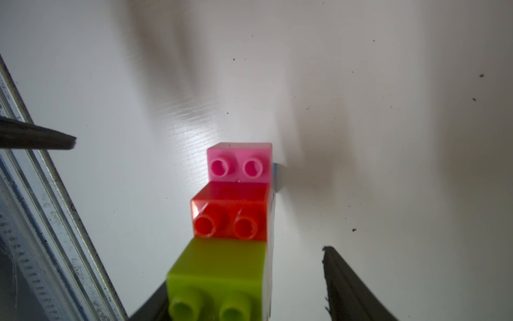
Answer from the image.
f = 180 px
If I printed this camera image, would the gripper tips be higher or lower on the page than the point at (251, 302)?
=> higher
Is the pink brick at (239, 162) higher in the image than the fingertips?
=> yes
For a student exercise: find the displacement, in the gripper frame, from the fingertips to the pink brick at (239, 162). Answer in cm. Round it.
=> left: 1 centimeter, up: 5 centimeters, forward: 1 centimeter
